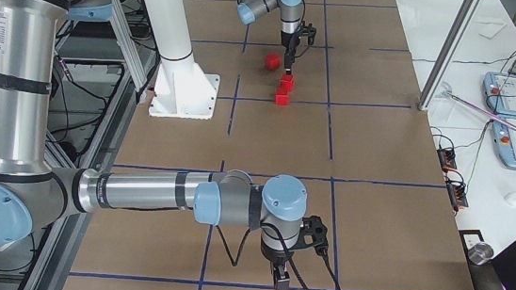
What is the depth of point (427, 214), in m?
1.155
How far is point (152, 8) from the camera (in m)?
1.132
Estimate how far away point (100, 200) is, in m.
0.723
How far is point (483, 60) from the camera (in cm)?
180.8
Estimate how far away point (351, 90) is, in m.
1.513
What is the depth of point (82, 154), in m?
2.229
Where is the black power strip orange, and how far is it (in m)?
(446, 156), 1.387 m
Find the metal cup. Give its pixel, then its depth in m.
(478, 254), 1.085 m
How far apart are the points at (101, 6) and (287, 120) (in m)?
0.847
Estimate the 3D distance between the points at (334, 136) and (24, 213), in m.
1.055
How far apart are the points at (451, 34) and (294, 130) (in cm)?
63.3
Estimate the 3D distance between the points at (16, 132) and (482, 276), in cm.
124.3
